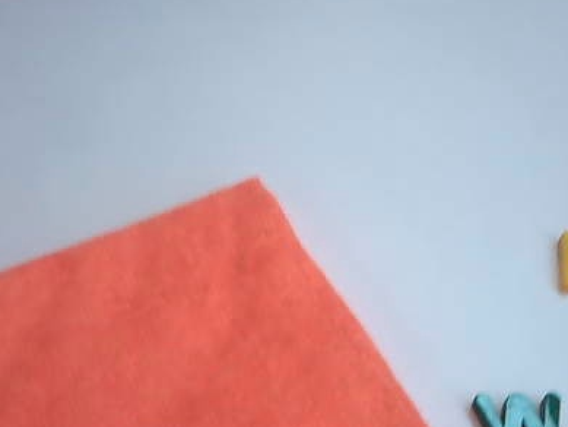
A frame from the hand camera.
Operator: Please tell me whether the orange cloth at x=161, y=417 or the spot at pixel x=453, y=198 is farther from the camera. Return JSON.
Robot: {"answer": "spot at pixel x=453, y=198"}
